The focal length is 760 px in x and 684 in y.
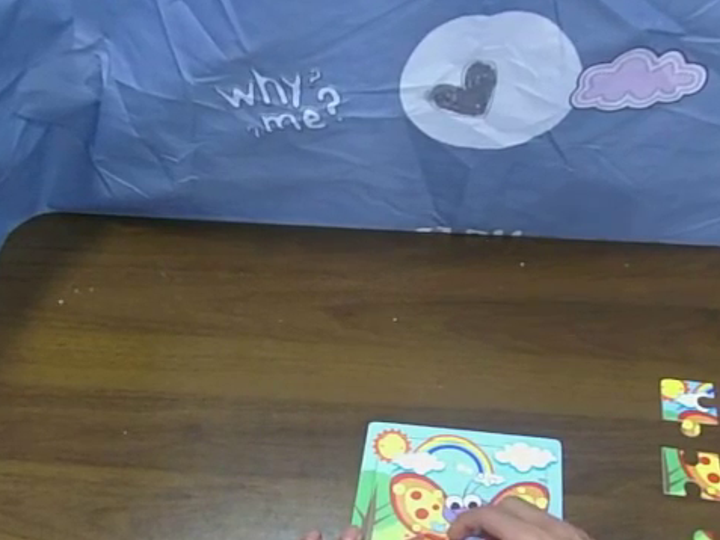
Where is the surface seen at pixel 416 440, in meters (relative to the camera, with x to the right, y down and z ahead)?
(0.043, 0.143, 0.561)

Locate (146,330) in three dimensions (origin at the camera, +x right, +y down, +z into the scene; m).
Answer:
(-0.180, 0.058, 0.653)

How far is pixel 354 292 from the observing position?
67.8cm

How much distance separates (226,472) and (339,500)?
88mm

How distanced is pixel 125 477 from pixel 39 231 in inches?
12.03

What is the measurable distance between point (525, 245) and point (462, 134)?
16.7 cm

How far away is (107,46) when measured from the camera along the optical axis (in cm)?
61.0

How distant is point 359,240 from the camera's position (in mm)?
726

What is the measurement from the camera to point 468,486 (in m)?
0.53

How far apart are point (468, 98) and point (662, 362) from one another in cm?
28.2

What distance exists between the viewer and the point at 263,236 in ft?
2.40

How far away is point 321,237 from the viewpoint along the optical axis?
0.73 metres

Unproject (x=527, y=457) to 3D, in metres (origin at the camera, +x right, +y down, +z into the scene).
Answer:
(0.126, 0.156, 0.550)

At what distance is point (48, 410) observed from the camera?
1.941 ft

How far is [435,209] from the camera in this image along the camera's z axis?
27.25 inches

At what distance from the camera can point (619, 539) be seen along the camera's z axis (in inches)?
19.68

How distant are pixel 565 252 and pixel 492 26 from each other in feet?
0.89
